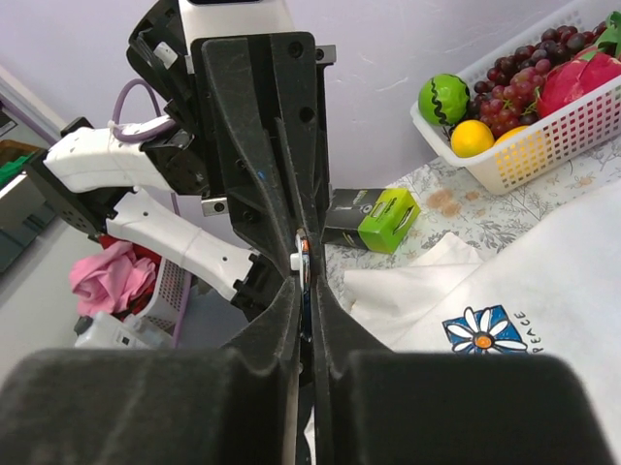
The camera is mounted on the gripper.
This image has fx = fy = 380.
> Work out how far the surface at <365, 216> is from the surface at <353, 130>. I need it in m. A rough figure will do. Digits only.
0.21
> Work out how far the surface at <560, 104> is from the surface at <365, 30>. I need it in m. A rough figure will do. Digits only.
0.33
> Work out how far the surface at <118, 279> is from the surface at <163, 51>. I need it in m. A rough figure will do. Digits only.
0.71
